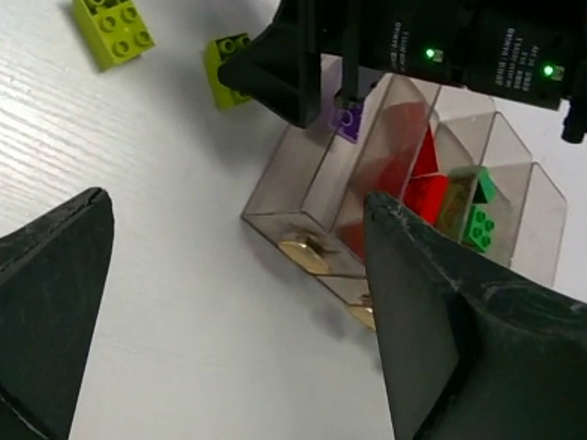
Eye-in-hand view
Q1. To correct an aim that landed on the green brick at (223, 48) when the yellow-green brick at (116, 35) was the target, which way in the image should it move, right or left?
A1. left

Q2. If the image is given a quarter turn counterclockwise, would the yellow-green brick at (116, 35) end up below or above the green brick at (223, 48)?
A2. below

